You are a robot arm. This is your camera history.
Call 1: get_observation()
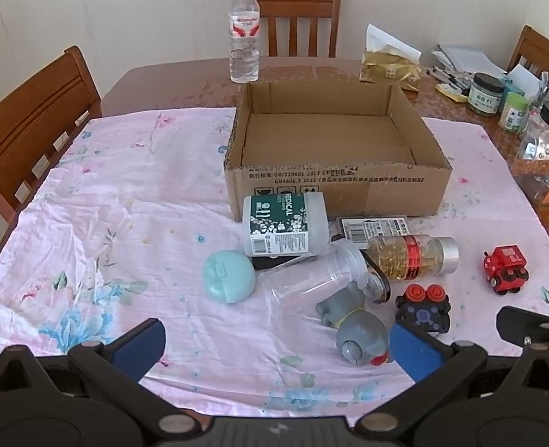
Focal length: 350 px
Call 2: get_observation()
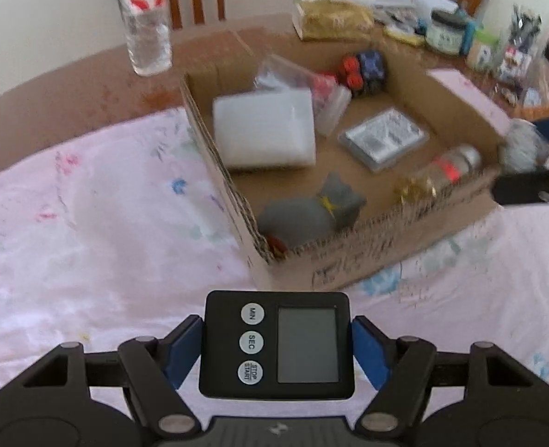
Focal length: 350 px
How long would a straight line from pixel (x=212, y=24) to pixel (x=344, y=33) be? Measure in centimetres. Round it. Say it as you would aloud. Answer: Twenty-five centimetres
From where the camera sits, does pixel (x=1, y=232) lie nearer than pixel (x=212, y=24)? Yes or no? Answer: Yes
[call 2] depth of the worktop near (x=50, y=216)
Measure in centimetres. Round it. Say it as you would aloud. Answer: Twenty-nine centimetres
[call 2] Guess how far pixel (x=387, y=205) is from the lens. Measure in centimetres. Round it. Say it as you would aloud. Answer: Twenty-nine centimetres
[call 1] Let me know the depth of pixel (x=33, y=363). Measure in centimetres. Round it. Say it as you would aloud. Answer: Seven centimetres
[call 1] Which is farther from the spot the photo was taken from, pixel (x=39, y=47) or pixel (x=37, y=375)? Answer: Pixel (x=39, y=47)
